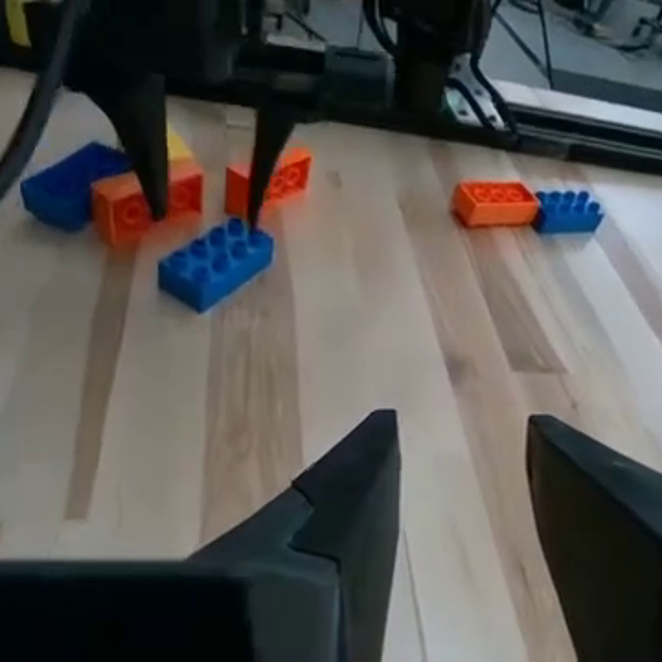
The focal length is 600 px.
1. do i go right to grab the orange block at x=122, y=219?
Nope.
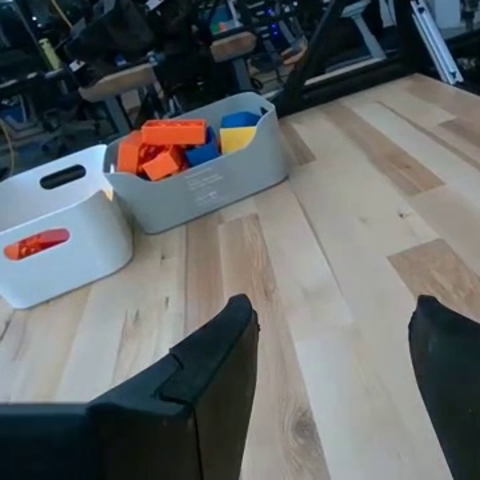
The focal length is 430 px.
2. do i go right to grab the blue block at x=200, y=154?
Nope.
